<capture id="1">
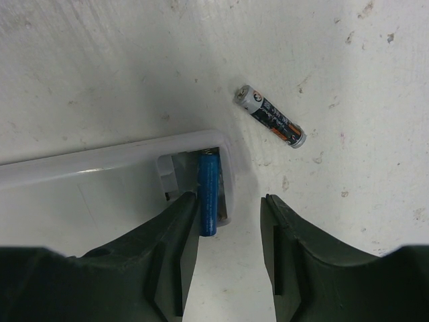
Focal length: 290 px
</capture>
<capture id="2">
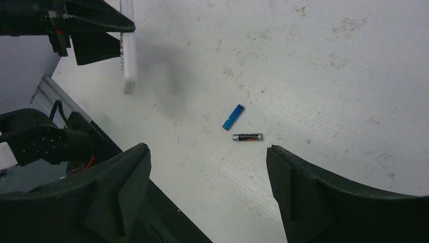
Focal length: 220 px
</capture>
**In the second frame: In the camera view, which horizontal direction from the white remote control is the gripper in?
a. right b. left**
a

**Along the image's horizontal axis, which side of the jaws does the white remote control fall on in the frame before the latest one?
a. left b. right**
a

